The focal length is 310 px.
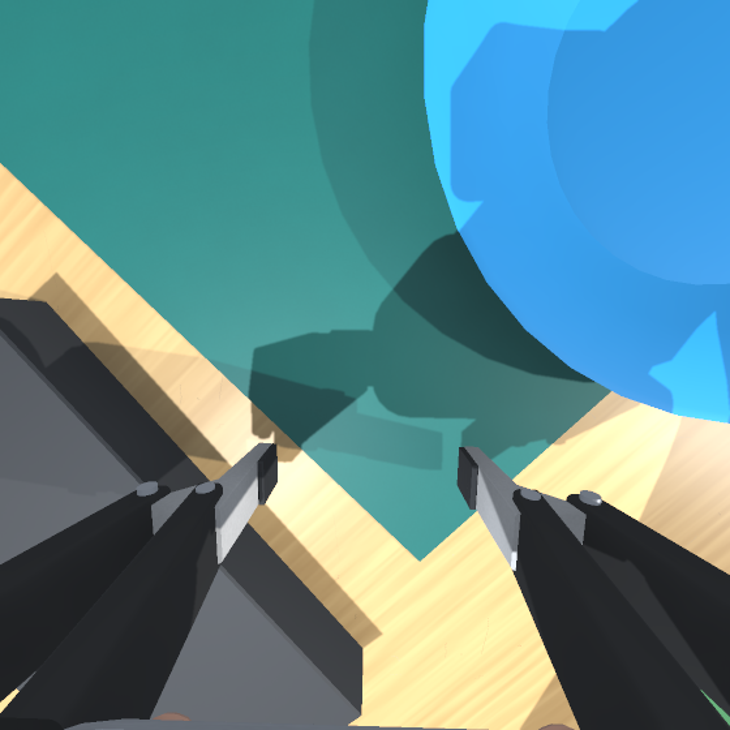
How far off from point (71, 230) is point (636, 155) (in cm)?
20.8

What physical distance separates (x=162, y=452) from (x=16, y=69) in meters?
0.15

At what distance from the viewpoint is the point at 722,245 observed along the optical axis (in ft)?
0.37

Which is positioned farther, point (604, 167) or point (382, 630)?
point (382, 630)

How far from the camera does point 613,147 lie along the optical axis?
0.358 ft

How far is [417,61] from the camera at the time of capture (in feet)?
0.36

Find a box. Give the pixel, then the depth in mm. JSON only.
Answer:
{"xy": [103, 456], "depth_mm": 104}

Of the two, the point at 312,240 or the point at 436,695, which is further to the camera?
the point at 436,695

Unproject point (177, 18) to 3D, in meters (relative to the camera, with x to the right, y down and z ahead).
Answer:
(-0.066, -0.122, 0.111)

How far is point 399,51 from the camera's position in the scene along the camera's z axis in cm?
11.1

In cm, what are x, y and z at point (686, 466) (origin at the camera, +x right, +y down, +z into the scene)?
(13.1, 4.1, 12.7)

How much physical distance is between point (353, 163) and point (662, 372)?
0.13m

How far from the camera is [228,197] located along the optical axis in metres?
0.12

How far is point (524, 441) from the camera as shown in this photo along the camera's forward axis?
0.413 feet

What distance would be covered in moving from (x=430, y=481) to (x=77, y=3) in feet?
0.72

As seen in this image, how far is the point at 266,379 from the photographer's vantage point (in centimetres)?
12.5

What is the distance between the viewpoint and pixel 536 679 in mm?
139
